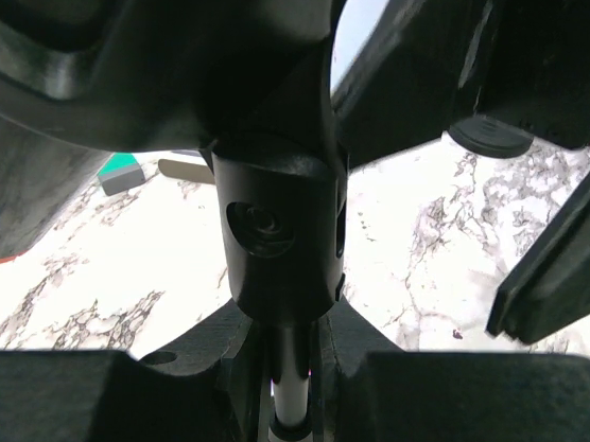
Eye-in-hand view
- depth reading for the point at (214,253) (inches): 15.7
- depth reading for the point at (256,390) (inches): 3.5
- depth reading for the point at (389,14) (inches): 4.4
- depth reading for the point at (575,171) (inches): 19.6
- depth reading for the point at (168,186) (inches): 18.1
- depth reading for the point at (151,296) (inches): 14.4
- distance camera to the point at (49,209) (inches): 3.1
